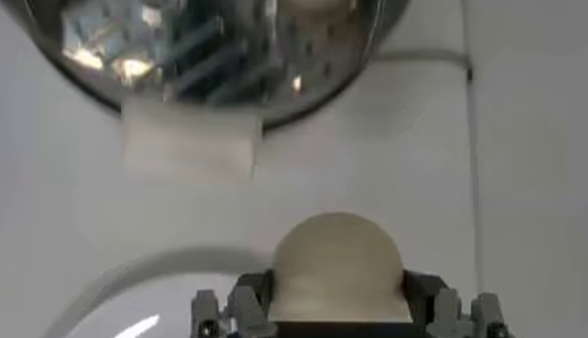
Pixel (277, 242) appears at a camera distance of 480 mm.
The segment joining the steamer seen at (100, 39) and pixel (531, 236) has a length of 440 mm.
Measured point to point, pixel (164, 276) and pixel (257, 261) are 96 mm apart.
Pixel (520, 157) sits 453 mm from the camera.
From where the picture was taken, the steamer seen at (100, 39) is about 357 mm away.
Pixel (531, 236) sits 432 mm from the camera.
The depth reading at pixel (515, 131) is 464 mm.
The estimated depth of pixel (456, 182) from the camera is 530 mm.
